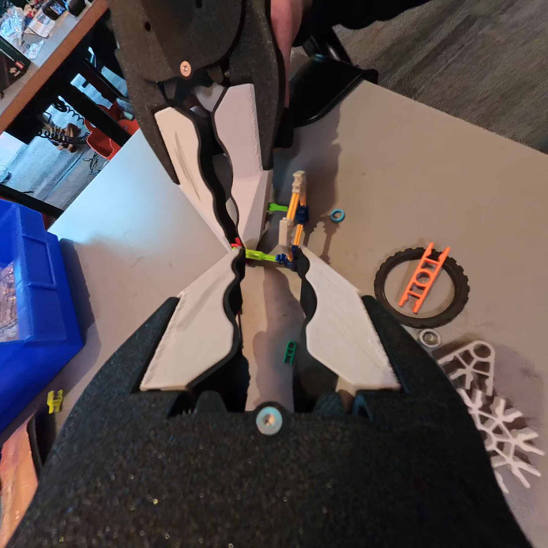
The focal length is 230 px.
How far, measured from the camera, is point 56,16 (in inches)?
37.50

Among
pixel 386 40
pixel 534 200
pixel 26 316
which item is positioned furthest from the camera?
pixel 386 40

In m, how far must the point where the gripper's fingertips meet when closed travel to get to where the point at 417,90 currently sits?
1.24

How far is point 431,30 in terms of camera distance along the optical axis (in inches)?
39.41

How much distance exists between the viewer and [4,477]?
19.9 centimetres

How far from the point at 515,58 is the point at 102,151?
2.00 metres

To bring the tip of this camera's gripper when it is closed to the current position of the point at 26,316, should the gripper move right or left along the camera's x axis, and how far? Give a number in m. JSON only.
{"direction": "left", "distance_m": 0.208}

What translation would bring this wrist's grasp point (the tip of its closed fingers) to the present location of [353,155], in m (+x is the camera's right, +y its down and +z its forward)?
(0.059, -0.073, 0.020)

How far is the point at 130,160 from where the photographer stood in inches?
11.76

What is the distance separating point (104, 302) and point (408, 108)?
320mm

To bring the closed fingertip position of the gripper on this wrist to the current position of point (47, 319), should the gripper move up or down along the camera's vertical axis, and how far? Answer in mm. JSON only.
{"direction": "down", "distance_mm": 56}

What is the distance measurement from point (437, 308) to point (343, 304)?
0.07 metres

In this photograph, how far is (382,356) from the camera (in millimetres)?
70

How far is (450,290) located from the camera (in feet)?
0.41

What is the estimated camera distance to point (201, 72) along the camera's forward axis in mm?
120

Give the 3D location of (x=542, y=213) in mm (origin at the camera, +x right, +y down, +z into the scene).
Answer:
(138, -31, 118)

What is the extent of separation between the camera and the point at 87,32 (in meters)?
0.87

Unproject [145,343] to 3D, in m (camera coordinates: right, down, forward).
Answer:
(-0.041, 0.022, 0.074)

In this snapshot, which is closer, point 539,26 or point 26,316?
point 26,316

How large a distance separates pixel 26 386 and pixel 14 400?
0.02 m

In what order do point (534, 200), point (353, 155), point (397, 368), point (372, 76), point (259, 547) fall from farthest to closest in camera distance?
point (372, 76) → point (353, 155) → point (534, 200) → point (397, 368) → point (259, 547)

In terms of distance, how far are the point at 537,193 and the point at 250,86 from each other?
0.16 m

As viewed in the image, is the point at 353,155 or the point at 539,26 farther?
the point at 539,26

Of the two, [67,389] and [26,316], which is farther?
[67,389]

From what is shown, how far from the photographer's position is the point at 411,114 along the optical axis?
0.532 feet

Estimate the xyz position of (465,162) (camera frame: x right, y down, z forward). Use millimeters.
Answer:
(117, -68, 140)

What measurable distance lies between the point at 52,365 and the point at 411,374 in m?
0.30
